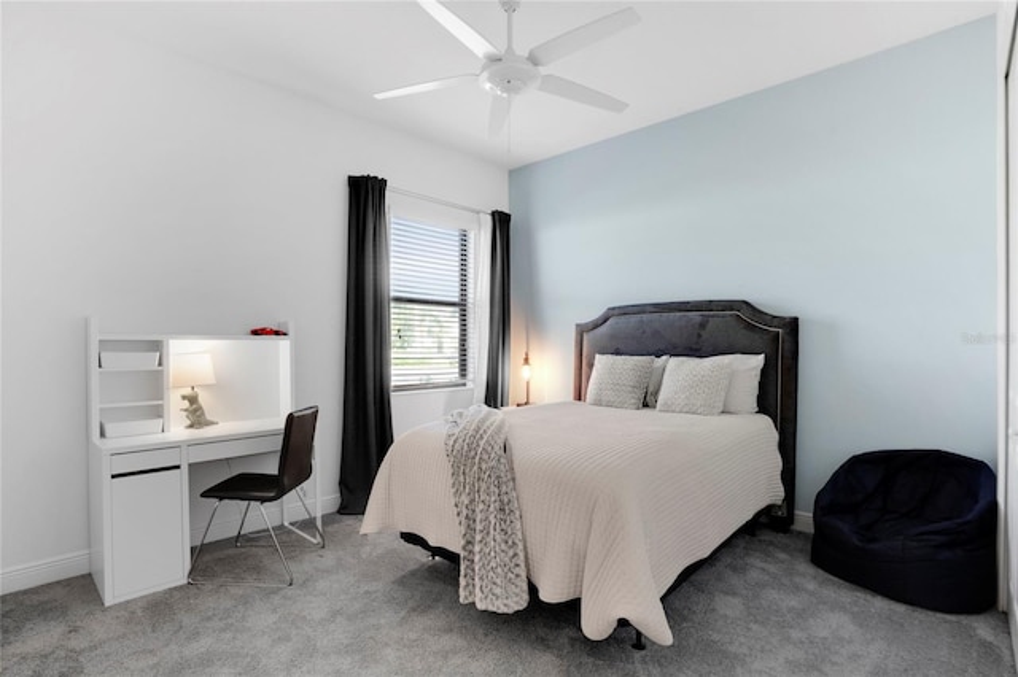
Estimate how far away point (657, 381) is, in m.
3.629
